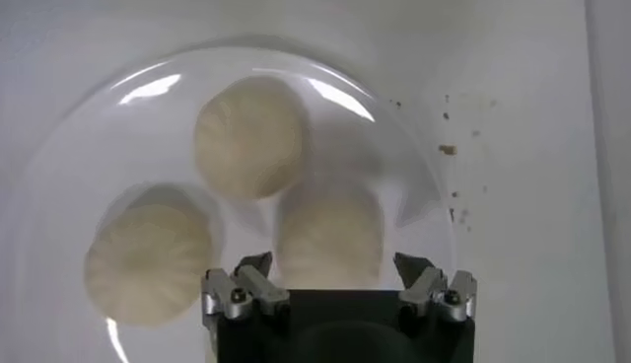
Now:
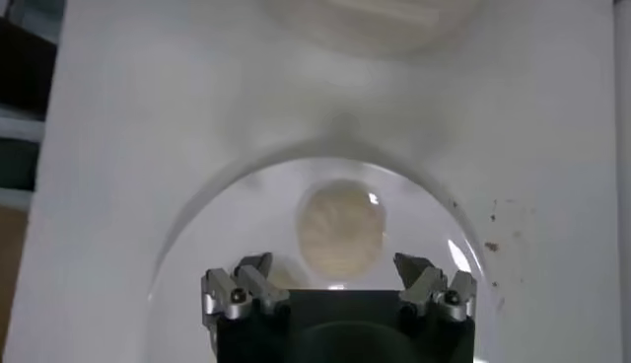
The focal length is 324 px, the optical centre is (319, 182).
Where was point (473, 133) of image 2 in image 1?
[413, 17]
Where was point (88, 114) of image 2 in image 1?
out of view
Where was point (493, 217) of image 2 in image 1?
[446, 116]
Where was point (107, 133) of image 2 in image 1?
out of view
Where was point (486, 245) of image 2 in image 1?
[441, 148]
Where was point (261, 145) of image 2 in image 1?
[147, 50]
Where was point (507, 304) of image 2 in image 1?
[470, 216]
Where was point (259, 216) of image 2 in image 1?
[149, 134]
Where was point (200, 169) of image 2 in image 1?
[70, 85]
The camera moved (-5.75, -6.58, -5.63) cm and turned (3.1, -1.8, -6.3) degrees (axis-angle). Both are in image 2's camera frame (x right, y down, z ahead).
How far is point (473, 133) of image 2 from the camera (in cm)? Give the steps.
Match in image 1: (413, 17)
Lens distortion: small
Without the rotation = (413, 17) rotated by (-3.1, 1.8, 6.3) degrees = (438, 48)
Disparity in y = 48 - 133 = -85 px
Pixels from centre = 48 - 182 = -134 px
Depth = (focal length * move down - pixels from centre * move ahead) / disparity = (324 * (-6.58) - (-134) * (-5.63)) / (-85) = (-2131.92 - 754.42) / (-85) = -2886.34 / (-85) = 34.0 cm
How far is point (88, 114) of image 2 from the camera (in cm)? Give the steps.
Match in image 1: out of view, so can't triangulate
Depth by eye: about 29.8 cm
